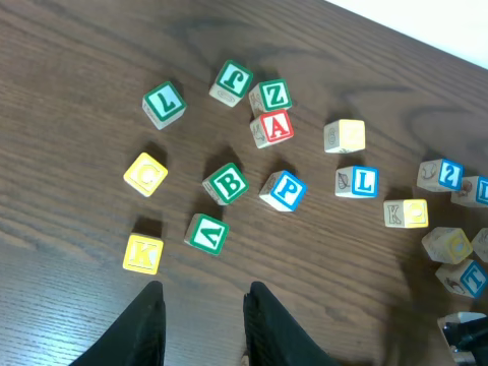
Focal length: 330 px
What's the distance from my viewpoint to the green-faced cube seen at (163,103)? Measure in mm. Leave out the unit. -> 305
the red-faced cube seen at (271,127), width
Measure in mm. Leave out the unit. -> 38
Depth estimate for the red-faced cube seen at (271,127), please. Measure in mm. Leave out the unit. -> 325
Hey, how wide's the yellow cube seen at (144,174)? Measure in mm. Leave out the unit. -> 31
